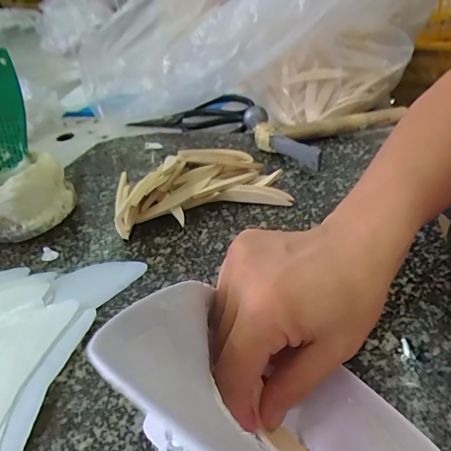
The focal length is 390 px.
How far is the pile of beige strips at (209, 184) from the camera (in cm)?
36.7
